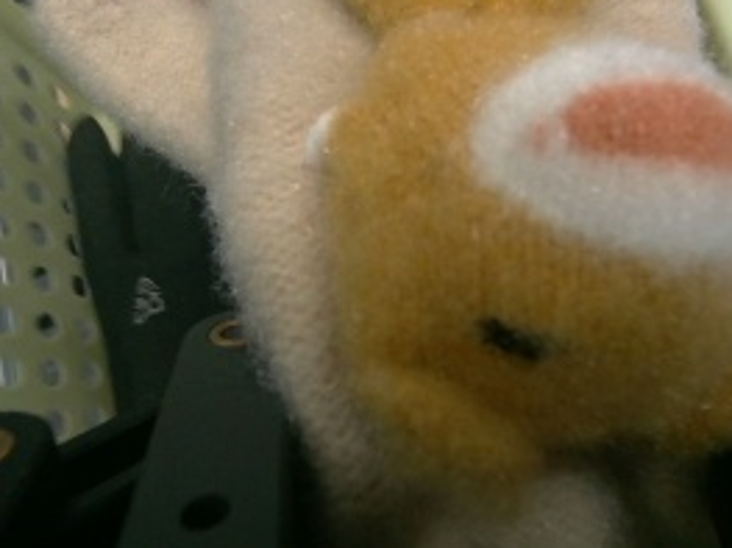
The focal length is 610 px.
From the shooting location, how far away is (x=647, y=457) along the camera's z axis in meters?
0.07

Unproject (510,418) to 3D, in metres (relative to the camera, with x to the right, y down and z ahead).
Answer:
(0.015, 0.015, 0.061)

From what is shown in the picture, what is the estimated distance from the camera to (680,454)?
0.216 ft

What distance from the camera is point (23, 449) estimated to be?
66 mm

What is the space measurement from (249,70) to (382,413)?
0.04m

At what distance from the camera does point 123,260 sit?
201 millimetres

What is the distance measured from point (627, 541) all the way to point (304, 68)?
6.7 centimetres

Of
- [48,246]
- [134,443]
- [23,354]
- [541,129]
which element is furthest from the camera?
[48,246]

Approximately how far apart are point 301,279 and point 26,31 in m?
0.20

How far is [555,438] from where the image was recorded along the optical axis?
0.203ft

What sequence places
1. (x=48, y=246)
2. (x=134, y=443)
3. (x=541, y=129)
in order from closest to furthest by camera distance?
(x=541, y=129), (x=134, y=443), (x=48, y=246)

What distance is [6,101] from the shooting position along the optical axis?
0.21 meters

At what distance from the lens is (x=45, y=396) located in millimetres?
189

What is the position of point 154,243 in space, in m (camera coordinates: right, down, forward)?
(-0.065, -0.010, 0.198)

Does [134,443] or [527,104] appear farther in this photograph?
[134,443]

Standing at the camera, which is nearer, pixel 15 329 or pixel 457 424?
pixel 457 424

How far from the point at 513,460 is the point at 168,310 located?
15.0cm

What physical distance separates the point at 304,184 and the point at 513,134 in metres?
0.03

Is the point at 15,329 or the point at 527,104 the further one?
the point at 15,329

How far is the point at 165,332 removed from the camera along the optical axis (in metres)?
0.19

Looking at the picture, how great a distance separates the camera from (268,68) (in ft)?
0.24

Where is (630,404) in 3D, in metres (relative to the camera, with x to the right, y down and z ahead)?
(0.027, 0.013, 0.058)
